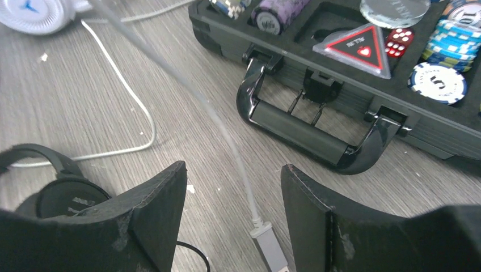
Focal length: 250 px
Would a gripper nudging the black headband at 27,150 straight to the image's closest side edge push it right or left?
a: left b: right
a
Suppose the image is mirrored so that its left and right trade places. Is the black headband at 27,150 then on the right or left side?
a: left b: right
b
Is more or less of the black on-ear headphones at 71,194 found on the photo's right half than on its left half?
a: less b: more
a
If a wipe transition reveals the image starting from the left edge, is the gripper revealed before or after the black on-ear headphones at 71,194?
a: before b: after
b
